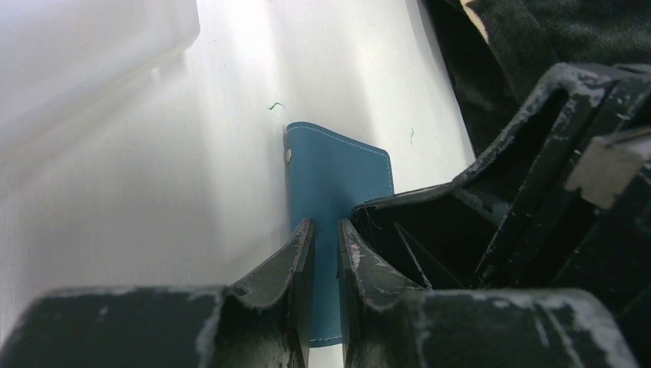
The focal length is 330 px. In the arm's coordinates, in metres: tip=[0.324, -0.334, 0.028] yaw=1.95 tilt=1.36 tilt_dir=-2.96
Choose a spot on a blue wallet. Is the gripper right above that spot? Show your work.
Blue wallet: at (338, 169)
Going straight down, the gripper lands at: (326, 226)
Gap right in the image ≈ 0.017 m
Gap up in the image ≈ 0.036 m
Image right, in the arm's axes = (cos(yaw), sin(yaw)) = (cos(1.95), sin(1.95)) = (-0.370, 0.929)
Image up, in the arm's axes = (-sin(yaw), cos(yaw)) = (-0.929, -0.370)
Move = gap right · image right + gap up · image up = 0.017 · (-0.370, 0.929) + 0.036 · (-0.929, -0.370) = (-0.040, 0.002) m
Target = tip + move = (0.324, -0.334) + (-0.040, 0.002) = (0.284, -0.332) m
Distance to move = √((-0.040)² + 0.002²) = 0.040 m
Lined up (within 0.02 m)? 0.040 ≥ 0.02, so no
